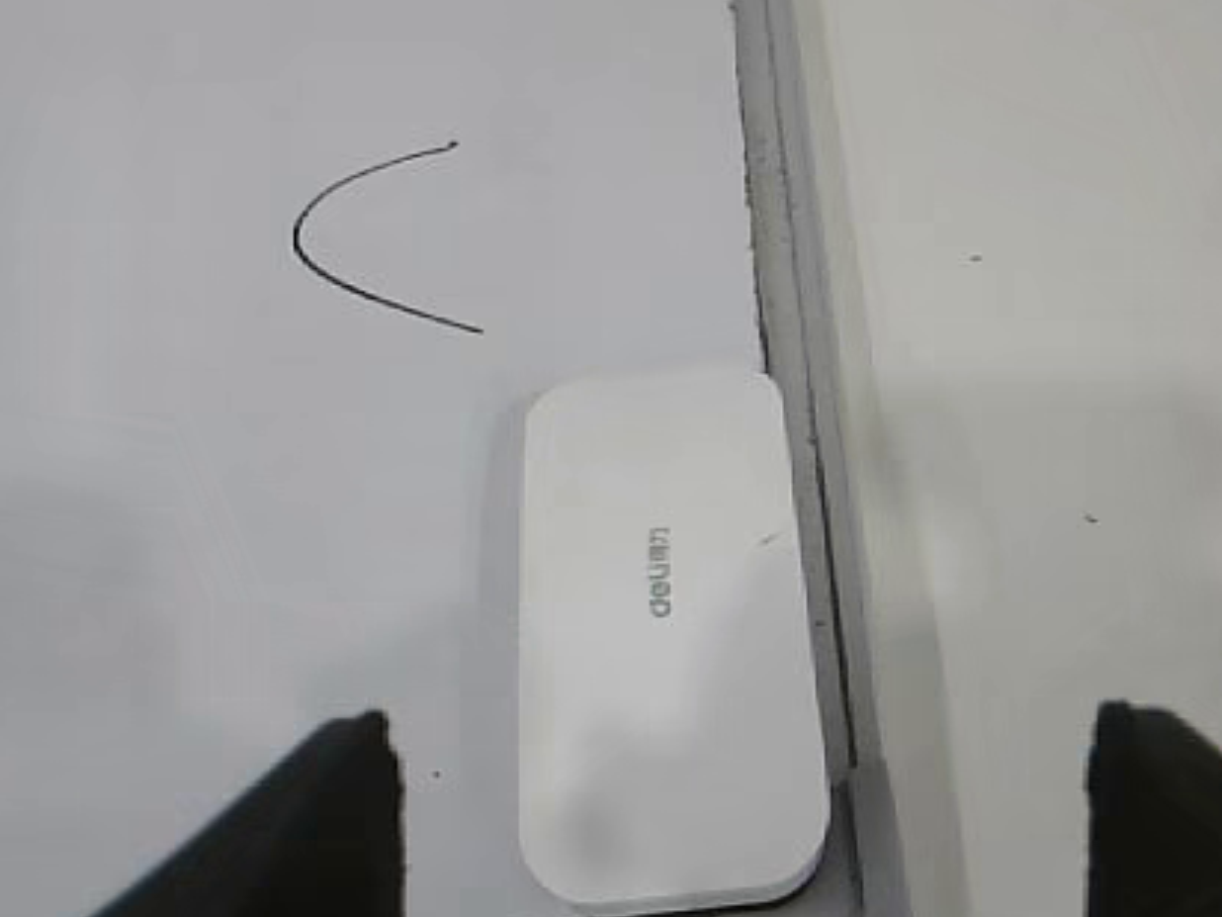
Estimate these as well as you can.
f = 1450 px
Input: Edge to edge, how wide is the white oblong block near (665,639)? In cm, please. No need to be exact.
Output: 7cm.
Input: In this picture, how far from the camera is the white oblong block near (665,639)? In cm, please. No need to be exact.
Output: 32cm.
